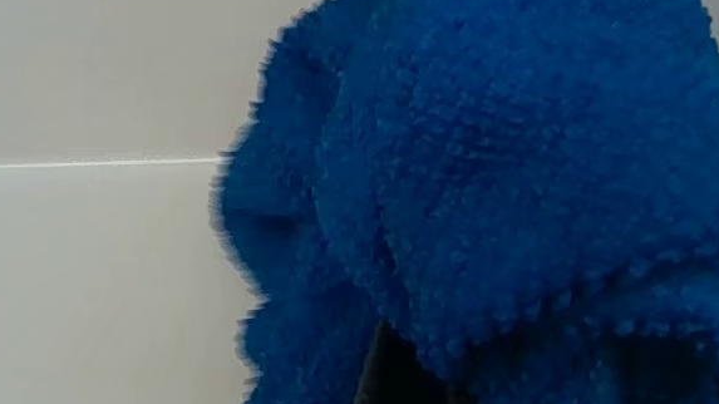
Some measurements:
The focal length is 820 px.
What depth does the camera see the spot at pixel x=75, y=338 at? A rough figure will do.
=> ~0.19 m
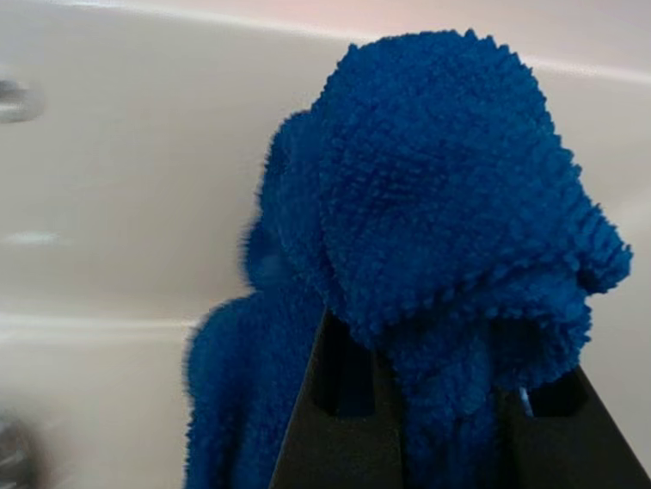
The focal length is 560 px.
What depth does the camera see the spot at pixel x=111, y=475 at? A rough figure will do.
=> ~0.23 m
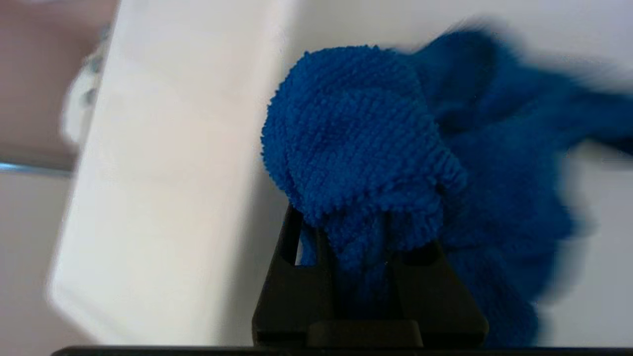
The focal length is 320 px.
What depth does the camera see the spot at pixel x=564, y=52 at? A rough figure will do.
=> ~0.18 m
